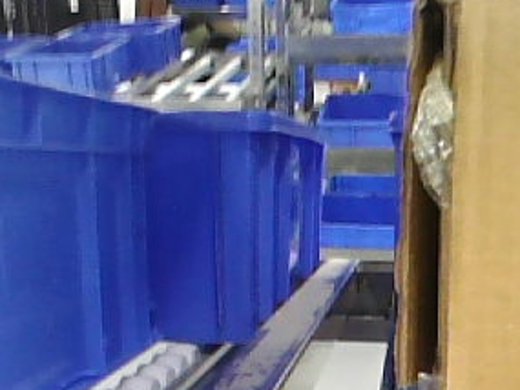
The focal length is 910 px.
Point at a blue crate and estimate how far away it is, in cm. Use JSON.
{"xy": [236, 179], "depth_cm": 65.7}
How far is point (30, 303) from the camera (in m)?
0.448
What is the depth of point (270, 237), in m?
0.702
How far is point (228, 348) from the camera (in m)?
0.756
